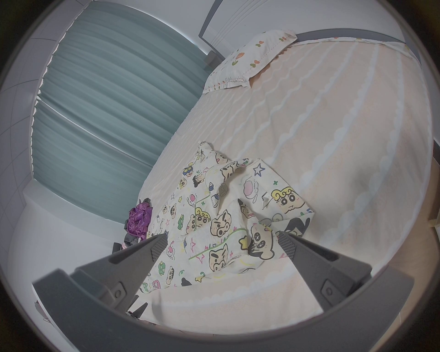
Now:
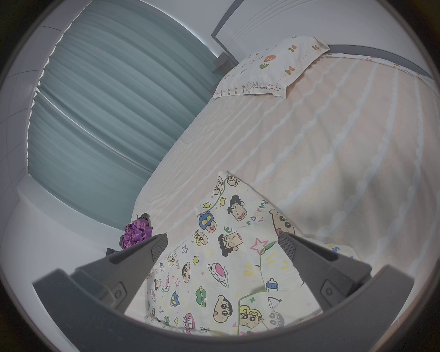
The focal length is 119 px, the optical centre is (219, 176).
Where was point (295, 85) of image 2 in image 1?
[260, 75]
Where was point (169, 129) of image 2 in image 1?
[167, 125]
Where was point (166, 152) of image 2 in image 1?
[164, 146]
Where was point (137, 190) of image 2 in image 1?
[140, 185]
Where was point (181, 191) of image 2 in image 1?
[174, 171]
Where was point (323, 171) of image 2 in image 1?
[261, 133]
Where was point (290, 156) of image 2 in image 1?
[242, 129]
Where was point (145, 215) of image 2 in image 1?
[147, 200]
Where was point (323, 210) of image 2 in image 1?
[257, 158]
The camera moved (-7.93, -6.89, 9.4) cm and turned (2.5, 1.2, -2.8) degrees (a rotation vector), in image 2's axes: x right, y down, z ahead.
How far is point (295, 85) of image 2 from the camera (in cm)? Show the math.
Same point in image 1: (260, 75)
Lens distortion: too large to triangulate
Depth ≈ 28.5 cm
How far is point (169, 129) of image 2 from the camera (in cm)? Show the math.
Same point in image 1: (167, 125)
Lens distortion: too large to triangulate
Depth ≈ 130.5 cm
